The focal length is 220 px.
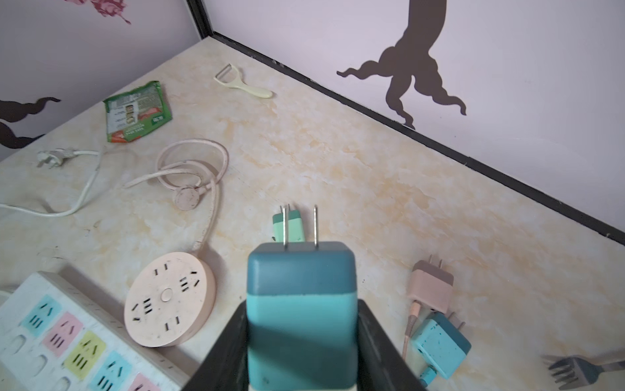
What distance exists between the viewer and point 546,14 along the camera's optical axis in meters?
0.264

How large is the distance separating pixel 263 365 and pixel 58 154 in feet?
1.884

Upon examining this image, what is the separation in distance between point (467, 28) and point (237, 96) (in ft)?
1.382

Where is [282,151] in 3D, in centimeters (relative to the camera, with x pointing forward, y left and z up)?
(41.1, 5.8, 7.9)

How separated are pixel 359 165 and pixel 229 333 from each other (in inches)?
13.74

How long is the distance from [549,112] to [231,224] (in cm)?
48.3

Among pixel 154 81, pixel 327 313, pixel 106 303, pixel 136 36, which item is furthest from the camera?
pixel 136 36

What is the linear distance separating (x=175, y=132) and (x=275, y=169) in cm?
23.2

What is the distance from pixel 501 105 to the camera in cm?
34.9

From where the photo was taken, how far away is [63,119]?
503mm

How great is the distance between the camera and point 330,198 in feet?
1.191

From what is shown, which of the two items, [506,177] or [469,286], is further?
[506,177]

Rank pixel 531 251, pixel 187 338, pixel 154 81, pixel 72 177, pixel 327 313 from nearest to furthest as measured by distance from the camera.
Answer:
pixel 327 313 < pixel 187 338 < pixel 531 251 < pixel 72 177 < pixel 154 81

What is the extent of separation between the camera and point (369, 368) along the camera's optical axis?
76 millimetres

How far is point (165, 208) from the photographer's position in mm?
360

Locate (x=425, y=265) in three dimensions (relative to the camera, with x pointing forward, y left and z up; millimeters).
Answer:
(289, -140, -81)

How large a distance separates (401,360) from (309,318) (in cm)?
3.0

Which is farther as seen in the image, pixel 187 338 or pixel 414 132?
pixel 414 132

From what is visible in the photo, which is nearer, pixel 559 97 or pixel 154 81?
pixel 559 97

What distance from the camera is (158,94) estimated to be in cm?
47.7

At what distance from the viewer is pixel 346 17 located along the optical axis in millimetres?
391

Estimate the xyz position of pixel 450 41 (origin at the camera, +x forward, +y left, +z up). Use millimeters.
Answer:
(333, -206, 215)

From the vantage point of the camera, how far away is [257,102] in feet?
1.547
